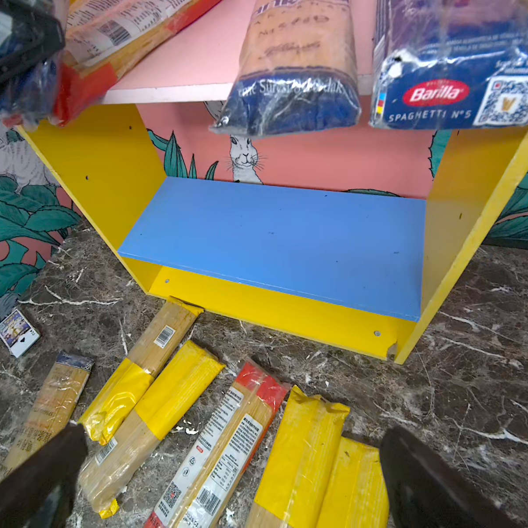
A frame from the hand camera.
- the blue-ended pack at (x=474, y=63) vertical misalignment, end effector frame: 10.6cm up.
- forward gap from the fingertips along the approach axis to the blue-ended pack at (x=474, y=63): 8.8cm.
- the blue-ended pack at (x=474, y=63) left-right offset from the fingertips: 10.3cm to the right.
